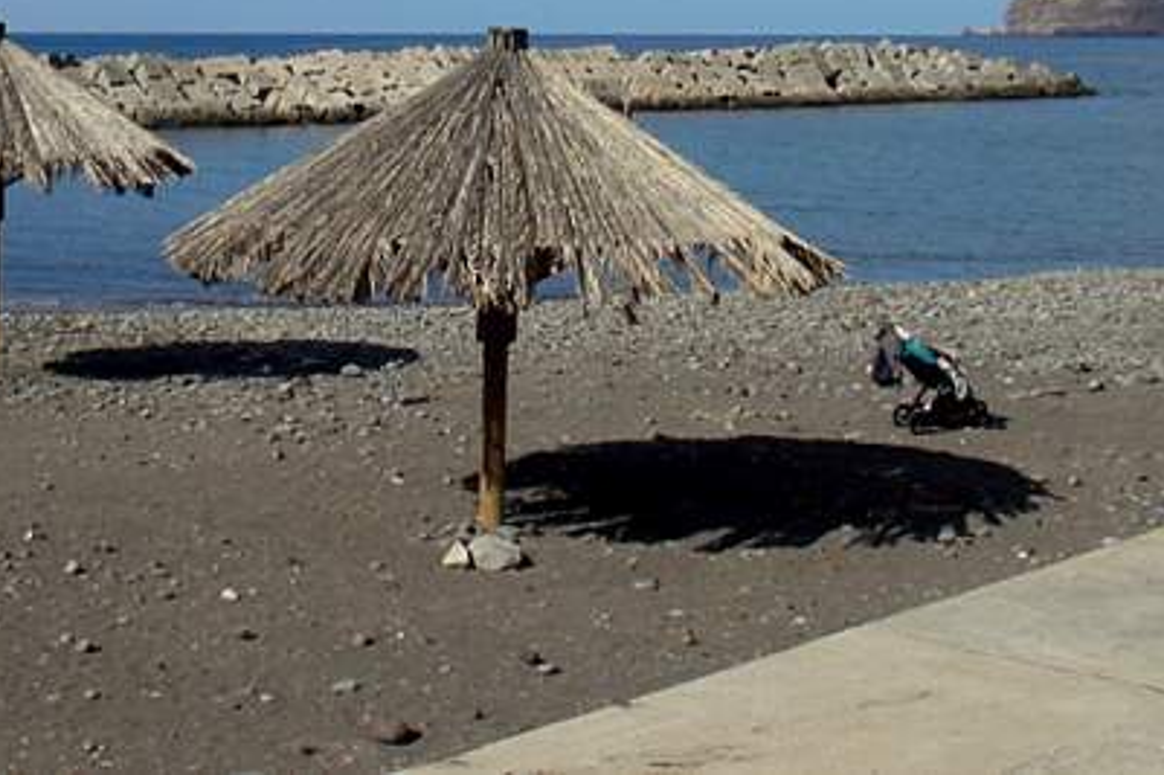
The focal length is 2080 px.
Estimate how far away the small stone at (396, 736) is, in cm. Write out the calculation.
Endpoints: (371, 741), (420, 730)
True size ≈ 18.3 cm
Size in pixels = √((420 - 371)² + (741 - 730)²) = 50 px
Depth = focal length × true size / size in pixels = 2080 × 18.3 / 50 = 761.3 cm
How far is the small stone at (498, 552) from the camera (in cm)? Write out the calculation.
Endpoints: (469, 552), (525, 552)
True size ≈ 27.2 cm
Size in pixels = 525 - 469 = 56 px
Depth = focal length × true size / size in pixels = 2080 × 27.2 / 56 = 1010.3 cm
